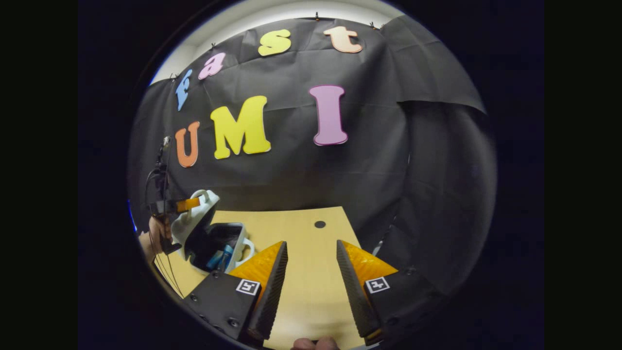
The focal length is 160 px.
Depth ordering question: the surface at (x=301, y=90) in front of the surface at (x=362, y=201) relative to the camera? Answer yes or no.

yes

Tell me how far it is between the surface at (x=272, y=182) and the surface at (x=273, y=217). Roughly is fine.

9 inches

So how far away from us is the surface at (x=311, y=193) in this picture? Roughly is fine.

34 inches

Distance between the surface at (x=267, y=121) and the surface at (x=301, y=90) please
Roughly is fine.

10 inches

Quick one: depth of the surface at (x=272, y=182)? Roughly is fine.

33 inches

How far does the camera sit from the surface at (x=290, y=228)? Roughly is fine.

30 inches

